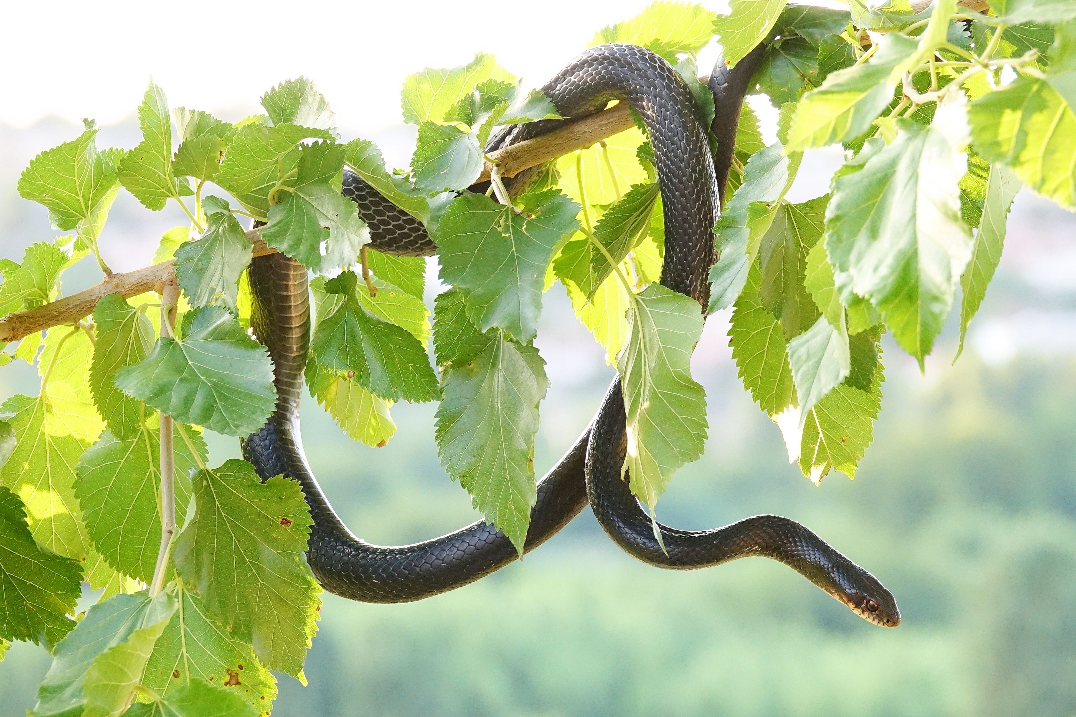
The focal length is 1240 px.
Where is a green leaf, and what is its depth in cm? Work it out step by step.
Location: (905, 228)
Endpoints: (899, 342), (950, 95)
Size in the image = sqrt((950 - 899)**2 + (342 - 95)**2) = 252 px
Real size ~ 14.0 cm
Distance from the camera = focal length * real size / size in the image = 1240 * 14.0 / 252 = 68.9 cm
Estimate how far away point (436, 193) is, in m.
0.943
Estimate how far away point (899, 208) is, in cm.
69.6
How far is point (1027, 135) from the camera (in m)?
0.676
